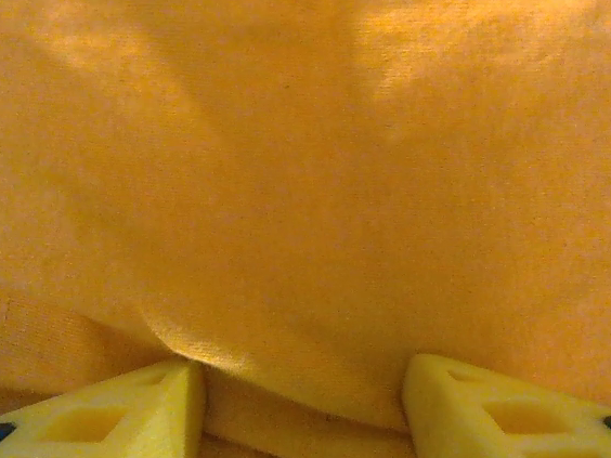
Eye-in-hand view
1. What depth would a depth sensor at the camera report for the spot at pixel (229, 229)?
About 8.7 centimeters
2. What distance separates the spot at pixel (255, 454) from the camera?
About 9.3 centimeters
3. Depth of the spot at pixel (510, 326) from the viewer?
About 8.7 centimeters
4. Quick check: how far is the spot at pixel (560, 217) from the spot at pixel (355, 366)?
About 5.1 centimeters
5. Please determine how far apart the spot at pixel (399, 304) and the spot at pixel (229, 229) are.
About 3.8 centimeters
6. is the camera less than 10 centimeters away from the spot at pixel (555, 230)
Yes
7. Camera distance of the spot at pixel (355, 366)?
About 9.0 centimeters
8. Camera-to-spot at pixel (560, 217) range?
About 8.4 centimeters
